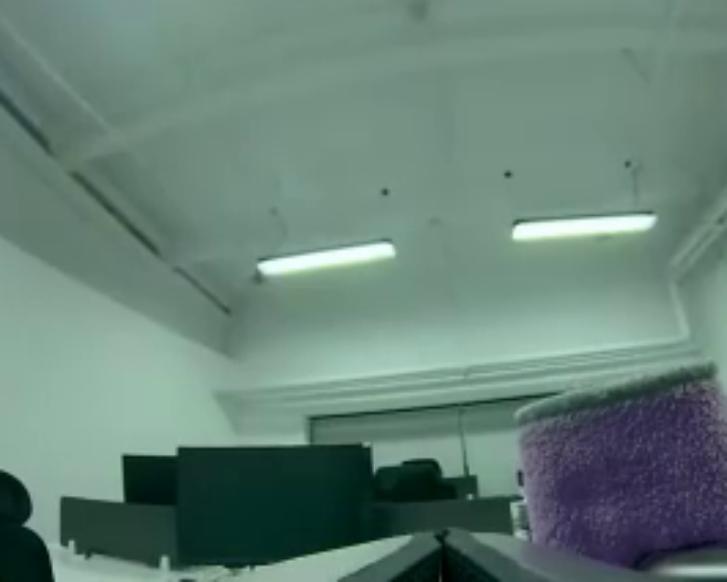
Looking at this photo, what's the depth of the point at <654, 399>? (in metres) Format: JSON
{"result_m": 0.09}
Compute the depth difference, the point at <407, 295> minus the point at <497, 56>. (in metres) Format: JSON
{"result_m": 2.29}
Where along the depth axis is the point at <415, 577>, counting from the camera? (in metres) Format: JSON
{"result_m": 0.09}
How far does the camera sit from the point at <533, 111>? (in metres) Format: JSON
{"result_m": 2.80}
